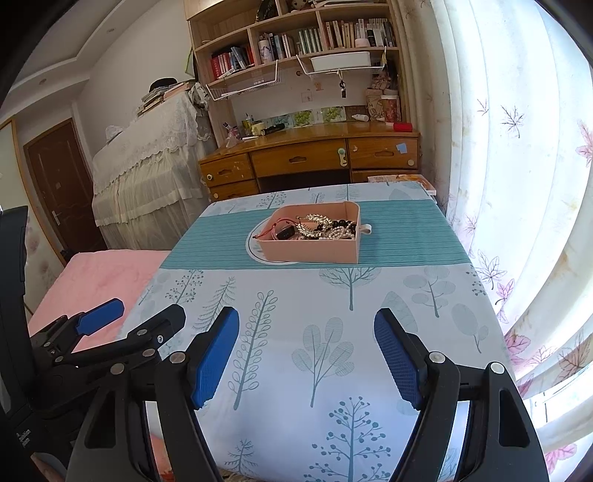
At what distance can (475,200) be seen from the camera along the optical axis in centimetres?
45.6

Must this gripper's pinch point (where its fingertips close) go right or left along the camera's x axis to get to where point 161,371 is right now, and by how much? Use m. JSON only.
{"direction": "left", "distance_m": 0.053}

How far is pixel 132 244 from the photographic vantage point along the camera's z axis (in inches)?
60.75

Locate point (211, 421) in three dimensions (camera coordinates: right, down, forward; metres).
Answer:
(-0.110, 0.194, 0.196)

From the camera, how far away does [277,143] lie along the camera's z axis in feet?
3.259

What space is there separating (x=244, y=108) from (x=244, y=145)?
48.6cm

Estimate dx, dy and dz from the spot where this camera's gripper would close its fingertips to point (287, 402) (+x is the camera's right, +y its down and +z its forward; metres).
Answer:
(-0.021, 0.125, 0.081)

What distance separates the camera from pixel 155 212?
4.243 ft

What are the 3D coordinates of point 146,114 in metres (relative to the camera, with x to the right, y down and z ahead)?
(-1.154, -1.021, 1.100)

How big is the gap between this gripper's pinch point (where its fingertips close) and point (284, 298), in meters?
0.207

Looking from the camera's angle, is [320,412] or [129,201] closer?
[320,412]

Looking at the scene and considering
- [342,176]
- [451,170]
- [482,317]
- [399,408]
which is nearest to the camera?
[399,408]

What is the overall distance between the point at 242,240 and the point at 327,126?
100.4cm

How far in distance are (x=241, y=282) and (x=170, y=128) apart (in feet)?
4.379

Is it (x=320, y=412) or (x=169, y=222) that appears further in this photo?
(x=169, y=222)

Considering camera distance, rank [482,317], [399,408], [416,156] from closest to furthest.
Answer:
[399,408]
[482,317]
[416,156]

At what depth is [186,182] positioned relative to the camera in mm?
1178

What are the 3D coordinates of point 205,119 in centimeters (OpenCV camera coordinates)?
(-64.6, -87.7, 117.9)

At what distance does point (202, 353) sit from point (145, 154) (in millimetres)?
1705

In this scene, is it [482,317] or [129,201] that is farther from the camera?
[129,201]

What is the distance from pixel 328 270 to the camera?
1.178 feet

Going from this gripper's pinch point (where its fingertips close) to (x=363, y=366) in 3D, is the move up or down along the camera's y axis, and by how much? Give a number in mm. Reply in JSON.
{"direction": "down", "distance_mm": 89}

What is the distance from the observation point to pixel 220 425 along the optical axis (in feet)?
0.628

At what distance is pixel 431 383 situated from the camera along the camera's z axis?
62 mm

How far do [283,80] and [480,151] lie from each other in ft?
4.426

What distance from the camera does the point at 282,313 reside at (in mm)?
311

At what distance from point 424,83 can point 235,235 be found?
3.258 ft
